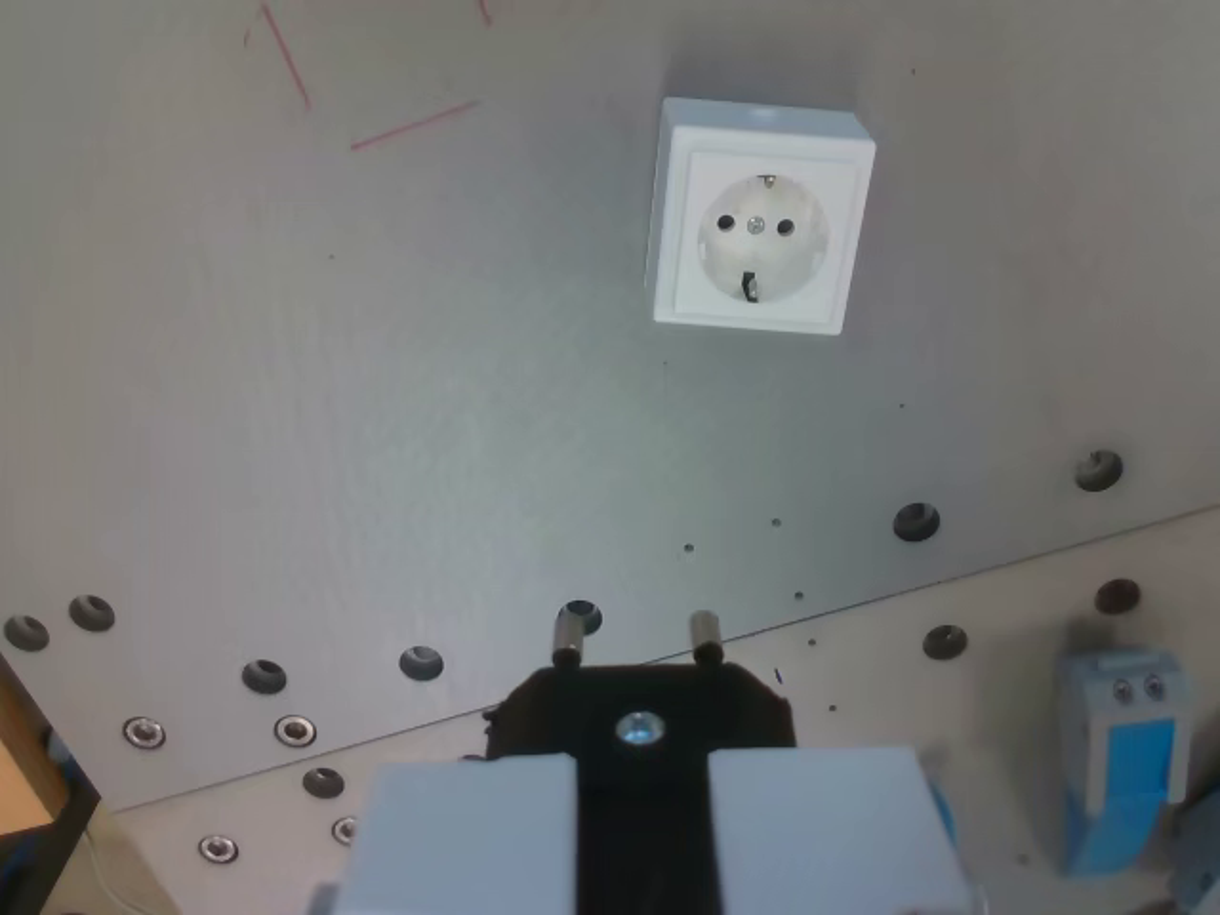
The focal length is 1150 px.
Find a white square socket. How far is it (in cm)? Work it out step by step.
Location: (759, 189)
Endpoints: (749, 325), (770, 107)
Apparent size = sqrt((770 - 749)**2 + (325 - 107)**2) = 219 px
True size ~ 6.8 cm
Distance = focal length * true size / apparent size = 1150 * 6.8 / 219 = 35.7 cm
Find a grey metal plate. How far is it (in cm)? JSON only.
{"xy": [345, 408], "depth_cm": 43.1}
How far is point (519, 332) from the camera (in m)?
0.417
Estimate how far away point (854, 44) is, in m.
0.371
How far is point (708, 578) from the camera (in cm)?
46.6
